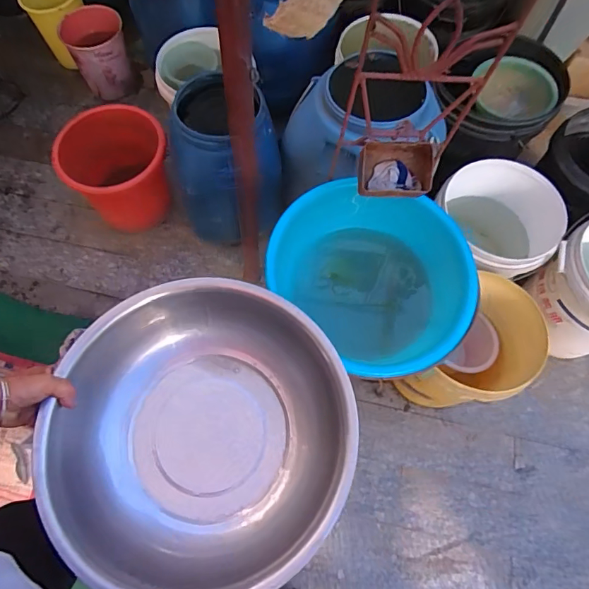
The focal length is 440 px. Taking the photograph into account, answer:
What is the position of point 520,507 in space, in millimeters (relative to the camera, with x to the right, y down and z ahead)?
(581, 550, 1178)

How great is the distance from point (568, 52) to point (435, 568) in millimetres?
1486

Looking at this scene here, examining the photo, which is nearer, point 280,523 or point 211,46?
point 280,523

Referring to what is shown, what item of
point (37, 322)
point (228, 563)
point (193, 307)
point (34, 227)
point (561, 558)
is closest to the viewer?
point (228, 563)

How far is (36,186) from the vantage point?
1494 millimetres

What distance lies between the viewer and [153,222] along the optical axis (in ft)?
4.768

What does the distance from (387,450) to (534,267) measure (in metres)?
0.604

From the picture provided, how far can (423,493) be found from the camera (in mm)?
1180

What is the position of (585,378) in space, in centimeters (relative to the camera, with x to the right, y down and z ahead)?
(81.9, 23.9, 129.8)

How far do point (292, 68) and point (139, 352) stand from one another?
1.175 metres

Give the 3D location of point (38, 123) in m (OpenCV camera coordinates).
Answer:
(-1.013, -0.674, 1.657)

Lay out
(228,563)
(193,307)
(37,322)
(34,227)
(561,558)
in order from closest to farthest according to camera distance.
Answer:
(228,563)
(193,307)
(561,558)
(37,322)
(34,227)

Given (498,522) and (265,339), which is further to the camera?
(498,522)

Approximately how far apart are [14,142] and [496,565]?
6.638ft

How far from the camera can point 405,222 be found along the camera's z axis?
2.812ft

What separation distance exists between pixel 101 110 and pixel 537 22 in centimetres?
127.6

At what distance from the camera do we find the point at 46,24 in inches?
60.56

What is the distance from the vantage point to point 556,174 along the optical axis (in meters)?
1.266

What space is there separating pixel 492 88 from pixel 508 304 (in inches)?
25.95

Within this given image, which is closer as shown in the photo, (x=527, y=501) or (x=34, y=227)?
(x=527, y=501)

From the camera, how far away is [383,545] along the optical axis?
44.30 inches

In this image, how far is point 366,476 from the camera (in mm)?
1192

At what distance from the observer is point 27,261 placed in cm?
137.3
